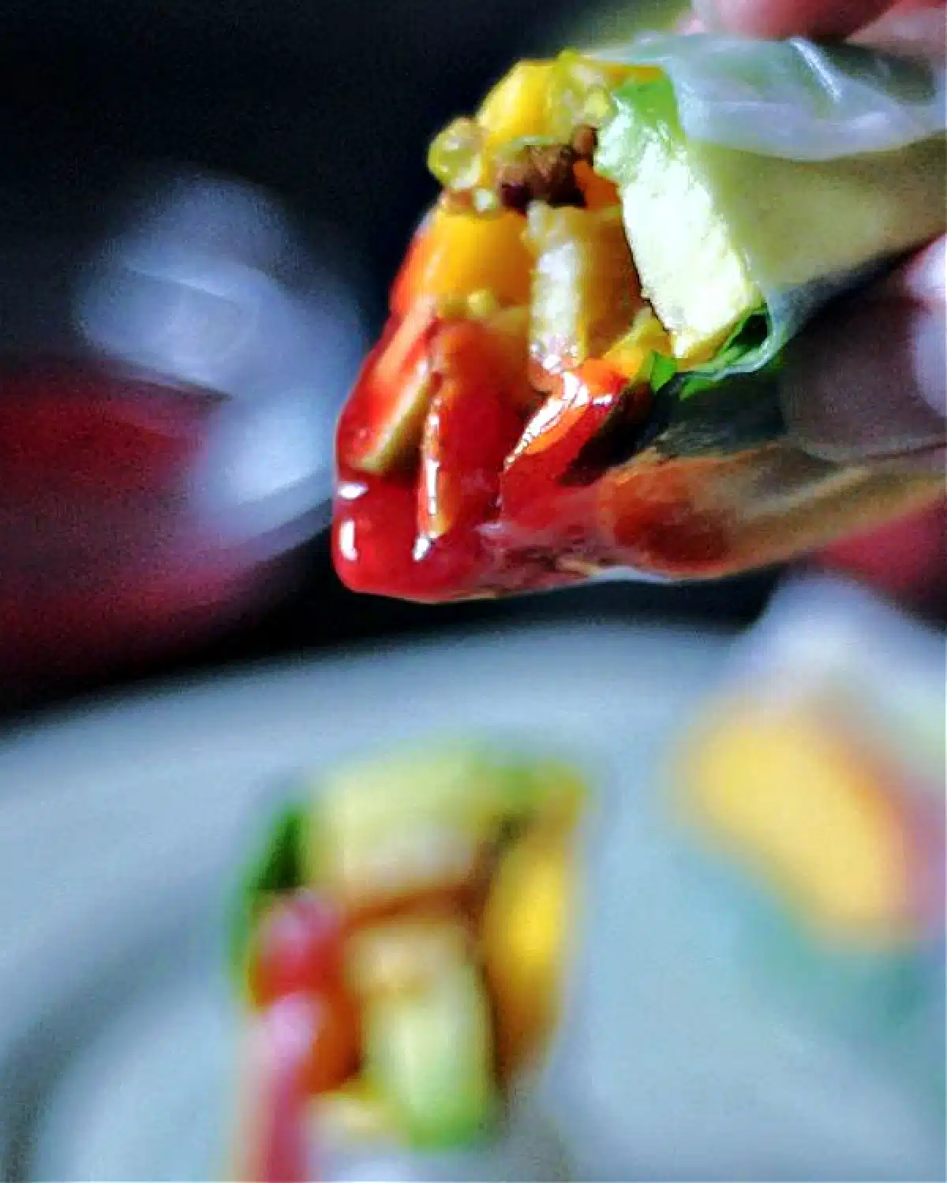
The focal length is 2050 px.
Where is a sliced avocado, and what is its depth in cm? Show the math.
Location: (674, 224)
Opposite edges: (629, 89), (714, 349)
Size in pixels = √((714 - 629)² + (349 - 89)²) = 274 px
Real size ≈ 2.6 cm
Depth = focal length × real size / size in pixels = 2050 × 2.6 / 274 = 19.5 cm
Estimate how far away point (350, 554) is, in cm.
20.9
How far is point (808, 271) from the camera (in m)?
0.19
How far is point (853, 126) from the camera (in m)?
0.20
